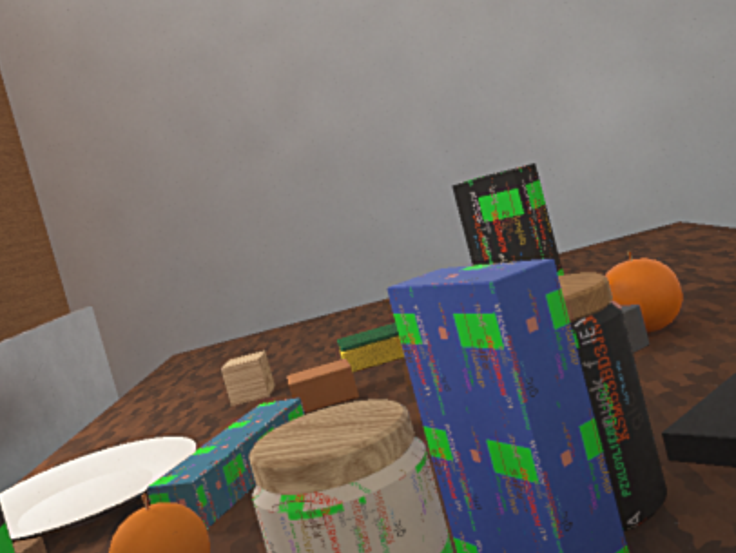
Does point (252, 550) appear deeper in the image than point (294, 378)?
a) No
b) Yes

a)

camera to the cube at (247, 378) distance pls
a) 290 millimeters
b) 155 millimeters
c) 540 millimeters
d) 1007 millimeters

d)

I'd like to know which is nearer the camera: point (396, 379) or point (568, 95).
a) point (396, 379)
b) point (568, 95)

a)

